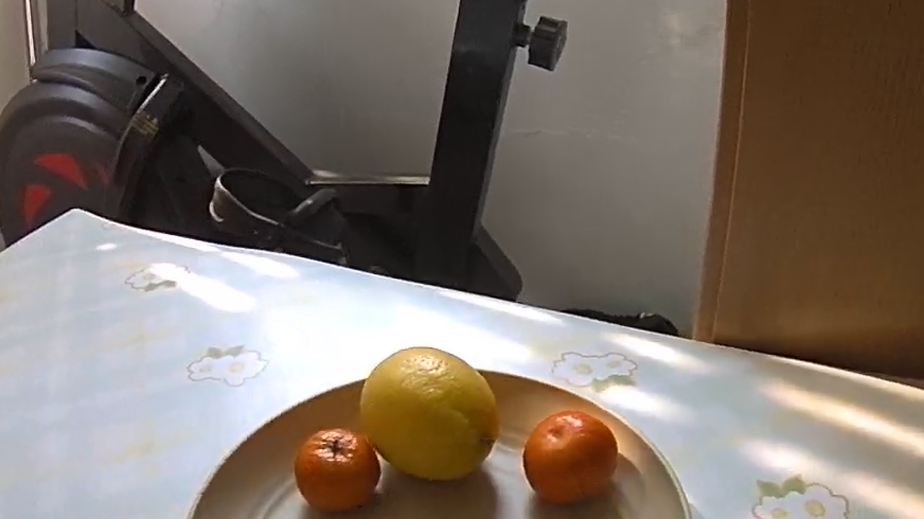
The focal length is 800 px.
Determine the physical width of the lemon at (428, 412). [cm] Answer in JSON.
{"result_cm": 5.9}
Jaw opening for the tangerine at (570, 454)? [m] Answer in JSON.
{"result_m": 0.039}
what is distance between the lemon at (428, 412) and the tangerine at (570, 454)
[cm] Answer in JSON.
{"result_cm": 5.9}
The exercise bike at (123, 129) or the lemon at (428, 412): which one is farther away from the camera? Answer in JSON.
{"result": "exercise bike"}
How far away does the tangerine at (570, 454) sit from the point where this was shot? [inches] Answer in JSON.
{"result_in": 12.4}
